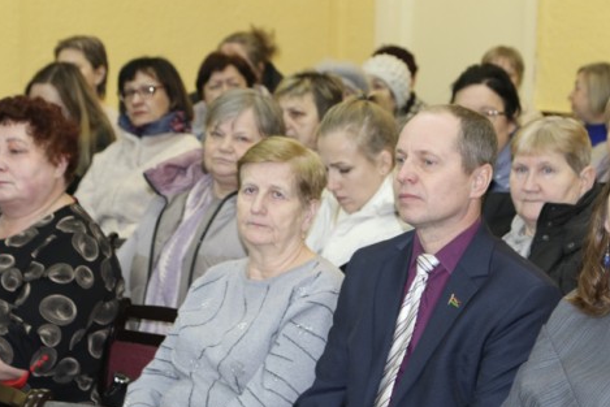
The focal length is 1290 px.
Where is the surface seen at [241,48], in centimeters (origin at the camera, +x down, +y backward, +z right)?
(-88, -738, -36)

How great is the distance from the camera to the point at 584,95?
6647 millimetres

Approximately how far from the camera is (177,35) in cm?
840

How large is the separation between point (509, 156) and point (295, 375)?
2247 millimetres

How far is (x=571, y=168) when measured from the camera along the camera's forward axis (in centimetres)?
420

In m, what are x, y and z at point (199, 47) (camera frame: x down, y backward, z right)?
(-1.03, -8.55, -0.70)

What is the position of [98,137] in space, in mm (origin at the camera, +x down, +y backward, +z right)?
(-324, -6298, -1009)

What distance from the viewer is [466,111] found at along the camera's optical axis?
3303 millimetres

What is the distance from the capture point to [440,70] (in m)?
8.60

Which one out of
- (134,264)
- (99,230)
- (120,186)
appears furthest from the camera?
(120,186)

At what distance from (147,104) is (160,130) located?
194 mm

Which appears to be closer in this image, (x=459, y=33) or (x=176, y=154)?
(x=176, y=154)

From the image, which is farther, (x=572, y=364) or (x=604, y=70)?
(x=604, y=70)

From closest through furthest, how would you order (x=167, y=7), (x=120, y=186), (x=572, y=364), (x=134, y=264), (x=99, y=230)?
1. (x=572, y=364)
2. (x=99, y=230)
3. (x=134, y=264)
4. (x=120, y=186)
5. (x=167, y=7)

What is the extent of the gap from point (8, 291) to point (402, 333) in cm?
123

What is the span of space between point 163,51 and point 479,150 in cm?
532

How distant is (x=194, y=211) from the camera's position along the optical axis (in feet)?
15.0

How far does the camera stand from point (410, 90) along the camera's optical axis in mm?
7301

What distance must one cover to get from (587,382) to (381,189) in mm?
1876

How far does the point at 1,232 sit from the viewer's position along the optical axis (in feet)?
13.0

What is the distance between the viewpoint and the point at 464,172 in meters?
3.22

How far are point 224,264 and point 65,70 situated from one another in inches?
110

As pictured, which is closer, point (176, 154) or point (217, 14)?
point (176, 154)
